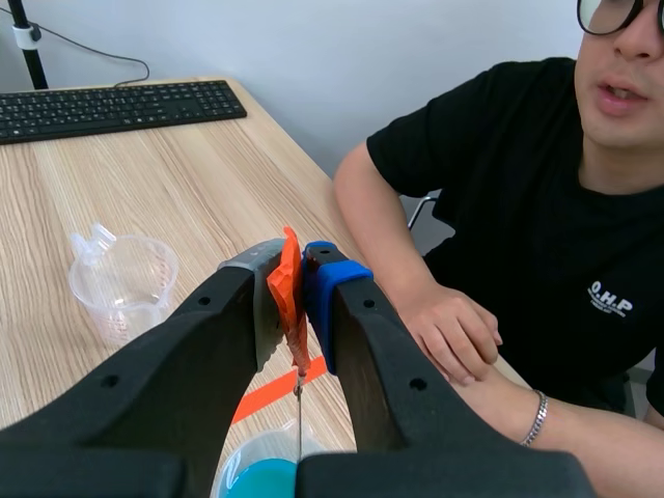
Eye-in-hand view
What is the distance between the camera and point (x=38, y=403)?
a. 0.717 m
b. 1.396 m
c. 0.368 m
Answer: c.
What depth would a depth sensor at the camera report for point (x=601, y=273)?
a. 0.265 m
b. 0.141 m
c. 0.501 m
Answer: c.
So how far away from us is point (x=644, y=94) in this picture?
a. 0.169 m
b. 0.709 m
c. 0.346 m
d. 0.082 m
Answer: c.
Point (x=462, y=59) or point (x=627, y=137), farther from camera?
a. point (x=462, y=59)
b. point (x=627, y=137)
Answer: a.
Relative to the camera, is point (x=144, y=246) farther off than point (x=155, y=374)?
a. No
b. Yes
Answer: b.
